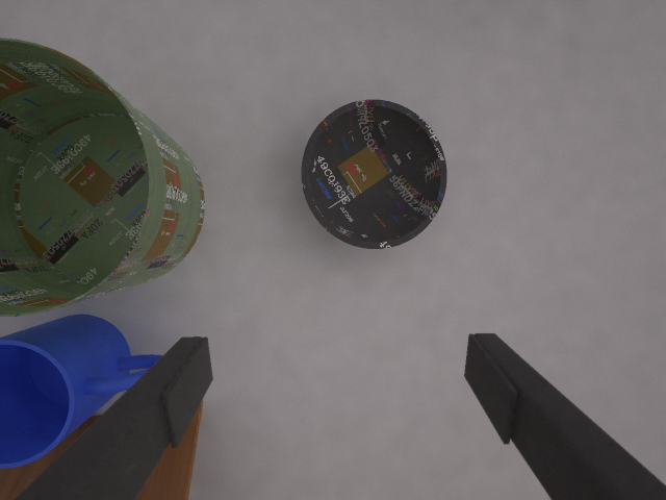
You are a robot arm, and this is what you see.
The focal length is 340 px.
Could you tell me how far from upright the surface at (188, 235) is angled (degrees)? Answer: 1
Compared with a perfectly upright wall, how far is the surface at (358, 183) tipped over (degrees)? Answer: 90
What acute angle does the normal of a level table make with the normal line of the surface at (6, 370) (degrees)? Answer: 90
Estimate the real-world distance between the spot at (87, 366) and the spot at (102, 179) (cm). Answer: 13.1
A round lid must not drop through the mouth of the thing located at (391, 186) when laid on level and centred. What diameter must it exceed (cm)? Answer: 9.9
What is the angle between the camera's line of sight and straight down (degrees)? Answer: 7
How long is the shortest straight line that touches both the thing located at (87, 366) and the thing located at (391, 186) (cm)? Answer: 14.1
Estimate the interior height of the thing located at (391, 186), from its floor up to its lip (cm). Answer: 2.8
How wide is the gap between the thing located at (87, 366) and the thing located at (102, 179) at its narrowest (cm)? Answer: 2.3
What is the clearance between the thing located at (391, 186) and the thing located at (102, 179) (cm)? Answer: 7.6
